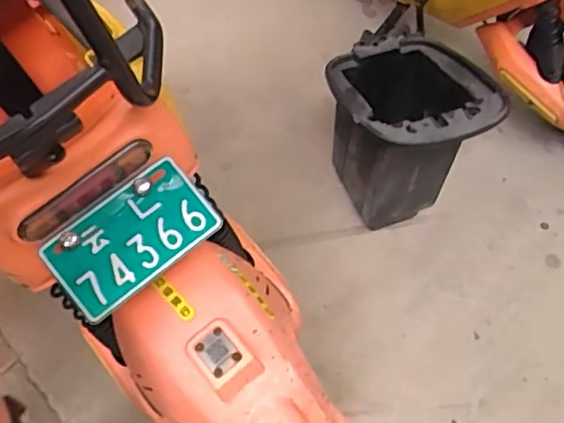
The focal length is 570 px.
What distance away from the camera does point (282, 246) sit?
45.87 inches

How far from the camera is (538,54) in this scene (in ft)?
3.417

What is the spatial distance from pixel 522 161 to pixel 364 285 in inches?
18.12

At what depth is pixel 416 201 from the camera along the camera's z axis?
3.707ft

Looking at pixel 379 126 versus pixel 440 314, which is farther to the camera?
pixel 440 314

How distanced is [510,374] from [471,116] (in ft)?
1.511

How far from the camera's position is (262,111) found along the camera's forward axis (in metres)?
1.391

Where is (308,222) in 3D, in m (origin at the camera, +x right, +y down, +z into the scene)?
(0.055, 0.024, 1.195)

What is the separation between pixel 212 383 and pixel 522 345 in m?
0.660

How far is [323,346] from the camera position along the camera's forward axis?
1.036 metres

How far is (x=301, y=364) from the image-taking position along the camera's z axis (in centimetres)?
67.5

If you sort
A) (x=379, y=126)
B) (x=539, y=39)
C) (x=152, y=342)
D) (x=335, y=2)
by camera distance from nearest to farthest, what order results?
(x=152, y=342) < (x=379, y=126) < (x=539, y=39) < (x=335, y=2)

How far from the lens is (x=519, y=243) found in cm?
112.9

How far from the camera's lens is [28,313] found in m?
1.035

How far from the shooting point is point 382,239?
115.5 centimetres

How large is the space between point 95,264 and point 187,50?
1.102 m

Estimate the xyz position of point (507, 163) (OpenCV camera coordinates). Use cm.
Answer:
(48.4, -10.2, 122.3)

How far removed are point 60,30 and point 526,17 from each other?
0.819 metres

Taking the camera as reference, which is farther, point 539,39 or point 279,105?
point 279,105

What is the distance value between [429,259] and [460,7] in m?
0.507

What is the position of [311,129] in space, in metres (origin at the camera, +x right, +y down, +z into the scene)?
(0.067, -0.191, 1.321)

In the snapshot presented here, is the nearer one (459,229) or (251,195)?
(459,229)

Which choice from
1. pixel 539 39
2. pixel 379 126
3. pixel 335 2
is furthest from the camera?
pixel 335 2
